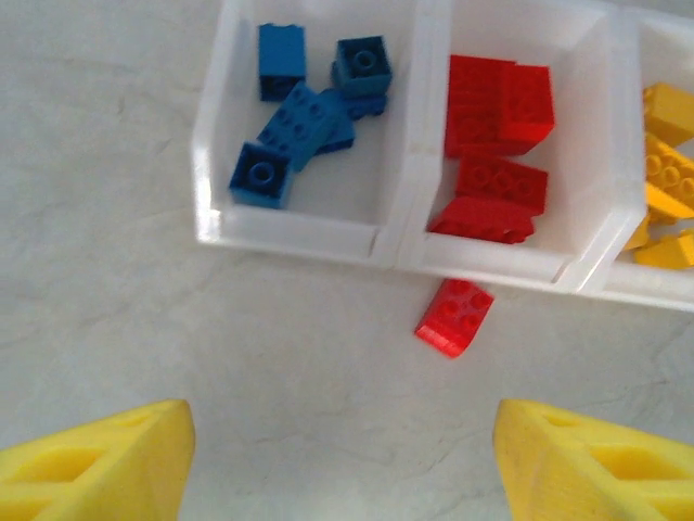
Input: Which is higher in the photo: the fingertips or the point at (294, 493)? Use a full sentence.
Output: In the photo, the fingertips appear higher than the point at (294, 493).
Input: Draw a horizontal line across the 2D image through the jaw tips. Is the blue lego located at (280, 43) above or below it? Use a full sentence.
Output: The blue lego located at (280, 43) appears above the jaw tips in the 2D image.
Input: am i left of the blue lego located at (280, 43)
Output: No.
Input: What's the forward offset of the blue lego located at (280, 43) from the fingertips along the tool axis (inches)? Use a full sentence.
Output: The axial distance from the jaws to the blue lego located at (280, 43) is 9.9 in.
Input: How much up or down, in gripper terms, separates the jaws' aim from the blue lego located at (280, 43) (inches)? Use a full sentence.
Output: Viewed through the wrist-mounted camera, the blue lego located at (280, 43) is displaced vertically from the gripper's boresight by 3.1 in up.
